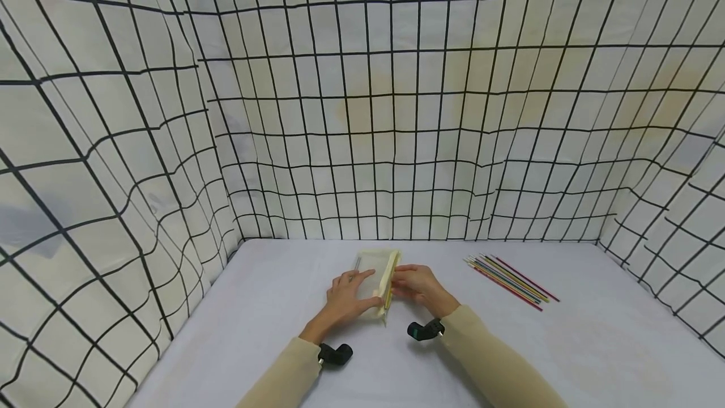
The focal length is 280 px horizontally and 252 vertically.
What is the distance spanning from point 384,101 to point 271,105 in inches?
9.73

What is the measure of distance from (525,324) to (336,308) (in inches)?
14.90

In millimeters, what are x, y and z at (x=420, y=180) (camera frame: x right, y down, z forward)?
(113, -64, 693)

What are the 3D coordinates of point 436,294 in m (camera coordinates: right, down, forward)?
(0.112, 0.185, 0.502)

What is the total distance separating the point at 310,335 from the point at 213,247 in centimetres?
34.0

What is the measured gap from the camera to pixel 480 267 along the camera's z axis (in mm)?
682

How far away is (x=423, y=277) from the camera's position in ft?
1.767

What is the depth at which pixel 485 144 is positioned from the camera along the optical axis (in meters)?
0.620

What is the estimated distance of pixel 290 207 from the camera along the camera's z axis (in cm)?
73.7

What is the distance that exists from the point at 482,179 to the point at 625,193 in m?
0.376

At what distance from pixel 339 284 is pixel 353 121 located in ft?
1.295

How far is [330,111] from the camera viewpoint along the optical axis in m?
0.593

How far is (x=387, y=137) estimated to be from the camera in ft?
2.088

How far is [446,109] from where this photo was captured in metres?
0.601

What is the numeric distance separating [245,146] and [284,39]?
28.3 centimetres

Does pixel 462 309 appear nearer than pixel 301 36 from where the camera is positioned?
Yes

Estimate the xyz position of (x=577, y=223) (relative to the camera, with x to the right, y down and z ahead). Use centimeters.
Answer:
(53.5, 6.0, 73.1)

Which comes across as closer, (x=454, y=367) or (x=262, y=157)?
(x=454, y=367)

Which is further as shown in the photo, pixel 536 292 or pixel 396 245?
pixel 396 245

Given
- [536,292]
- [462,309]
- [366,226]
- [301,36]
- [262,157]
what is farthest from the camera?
[366,226]

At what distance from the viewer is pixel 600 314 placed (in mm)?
563

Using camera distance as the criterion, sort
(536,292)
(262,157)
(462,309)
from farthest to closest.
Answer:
(262,157), (536,292), (462,309)

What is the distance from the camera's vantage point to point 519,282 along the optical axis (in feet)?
2.096
